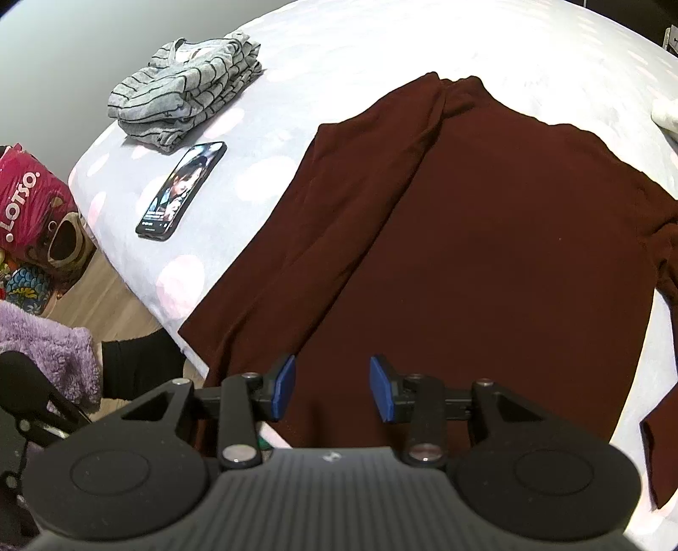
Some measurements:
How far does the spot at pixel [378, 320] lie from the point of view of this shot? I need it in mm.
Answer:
Approximately 228 mm
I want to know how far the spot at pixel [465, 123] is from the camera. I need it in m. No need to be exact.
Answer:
Approximately 0.30 m
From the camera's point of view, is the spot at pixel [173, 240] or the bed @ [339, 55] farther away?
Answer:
The bed @ [339, 55]
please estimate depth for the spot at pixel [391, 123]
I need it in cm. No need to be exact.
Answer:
Approximately 31 cm
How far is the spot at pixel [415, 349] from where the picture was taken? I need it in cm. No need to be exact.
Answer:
Approximately 21 cm
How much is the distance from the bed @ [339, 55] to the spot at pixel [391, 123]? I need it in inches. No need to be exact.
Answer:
Approximately 11 in
